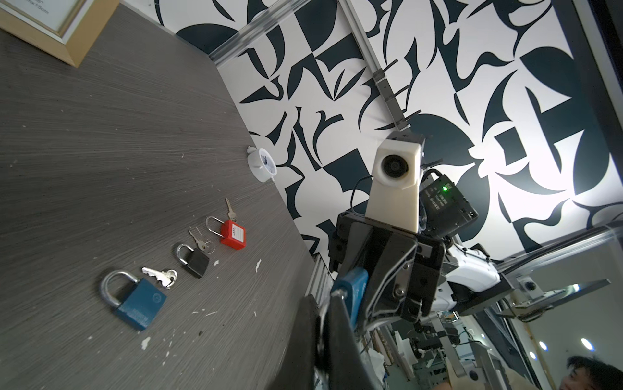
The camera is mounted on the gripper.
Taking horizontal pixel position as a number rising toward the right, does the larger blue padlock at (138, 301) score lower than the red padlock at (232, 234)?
Yes.
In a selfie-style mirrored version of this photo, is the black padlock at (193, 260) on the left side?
No.
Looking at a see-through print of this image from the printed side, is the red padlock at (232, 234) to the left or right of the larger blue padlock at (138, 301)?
Right.
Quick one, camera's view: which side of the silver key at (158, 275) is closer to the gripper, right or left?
Right.
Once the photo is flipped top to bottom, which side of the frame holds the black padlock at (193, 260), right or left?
Left.
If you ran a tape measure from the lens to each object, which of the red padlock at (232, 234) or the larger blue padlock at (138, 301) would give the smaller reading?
The larger blue padlock.
